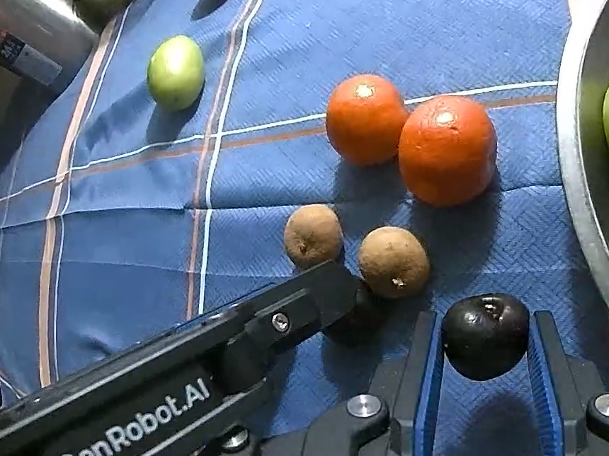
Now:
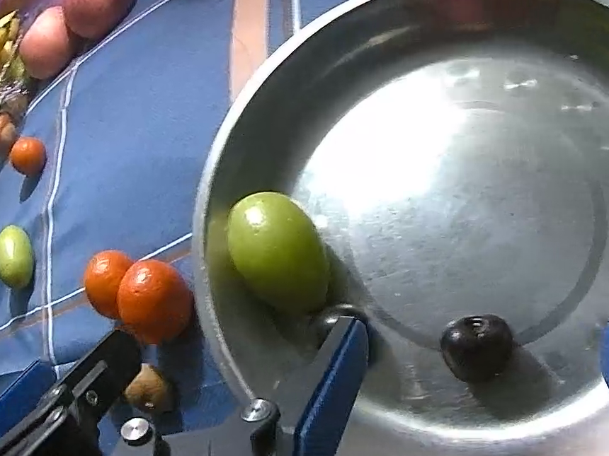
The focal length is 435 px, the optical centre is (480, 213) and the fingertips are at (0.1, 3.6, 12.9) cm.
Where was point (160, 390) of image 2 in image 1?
[420, 265]
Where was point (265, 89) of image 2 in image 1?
out of view
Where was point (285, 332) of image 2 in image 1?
out of view
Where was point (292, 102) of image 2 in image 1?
out of view
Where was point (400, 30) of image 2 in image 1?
out of view
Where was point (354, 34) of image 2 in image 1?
out of view
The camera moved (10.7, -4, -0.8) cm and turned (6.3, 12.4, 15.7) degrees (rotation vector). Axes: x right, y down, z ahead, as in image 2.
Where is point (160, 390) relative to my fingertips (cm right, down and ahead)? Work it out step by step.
Same point in image 1: (420, 265)
Lens distortion: too large to triangulate
Depth ≈ 15.2 cm
Right of the camera ≈ -15.2 cm
Down from the camera ≈ 8.4 cm
From the fingertips = (right, down, depth) - fingertips = (-15.2, 8.4, 15.2) - (0.1, 3.6, 12.9) = (-15.3, 4.8, 2.3) cm
Is that point where the fingertips would close? no
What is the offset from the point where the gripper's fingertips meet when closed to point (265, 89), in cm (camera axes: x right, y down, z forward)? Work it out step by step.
Same point in image 1: out of view, so can't triangulate
Depth ≈ 17.9 cm
Right of the camera ≈ -10.0 cm
Down from the camera ≈ -5.8 cm
From the fingertips = (right, down, depth) - fingertips = (-10.0, -5.8, 17.9) - (0.1, 3.6, 12.9) = (-10.1, -9.4, 5.0) cm
Is that point where the fingertips would close? no
